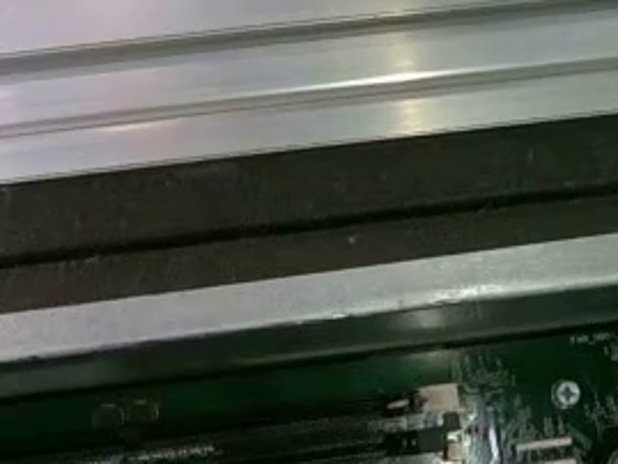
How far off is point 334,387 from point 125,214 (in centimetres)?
15.8

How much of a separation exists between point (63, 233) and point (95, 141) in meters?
0.190

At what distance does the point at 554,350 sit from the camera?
25.8cm

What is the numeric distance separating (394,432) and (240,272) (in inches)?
6.10

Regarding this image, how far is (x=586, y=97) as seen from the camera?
1.004ft

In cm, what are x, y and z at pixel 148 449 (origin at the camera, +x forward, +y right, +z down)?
(22.9, -4.1, 5.6)

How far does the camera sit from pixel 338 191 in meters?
0.098

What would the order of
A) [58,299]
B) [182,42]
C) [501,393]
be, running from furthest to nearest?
[182,42], [501,393], [58,299]

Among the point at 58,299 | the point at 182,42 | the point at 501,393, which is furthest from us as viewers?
the point at 182,42

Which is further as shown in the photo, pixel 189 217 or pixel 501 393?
pixel 501 393

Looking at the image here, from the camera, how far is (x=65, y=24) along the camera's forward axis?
0.282 meters

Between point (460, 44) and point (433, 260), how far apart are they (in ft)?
0.706

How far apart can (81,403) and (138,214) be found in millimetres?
150

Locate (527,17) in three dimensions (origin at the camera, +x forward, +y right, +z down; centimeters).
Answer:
(30.9, 6.7, -6.7)

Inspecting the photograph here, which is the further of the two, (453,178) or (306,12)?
(306,12)

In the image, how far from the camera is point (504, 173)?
0.101 m

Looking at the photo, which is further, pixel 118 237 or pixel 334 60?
pixel 334 60

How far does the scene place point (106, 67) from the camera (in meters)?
0.281

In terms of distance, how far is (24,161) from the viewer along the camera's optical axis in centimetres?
27.0

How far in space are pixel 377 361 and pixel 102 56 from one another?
0.413 ft

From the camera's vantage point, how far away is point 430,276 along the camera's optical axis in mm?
99

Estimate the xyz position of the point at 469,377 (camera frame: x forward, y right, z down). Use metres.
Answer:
(0.251, 0.043, 0.040)

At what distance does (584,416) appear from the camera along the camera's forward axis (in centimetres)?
25.4
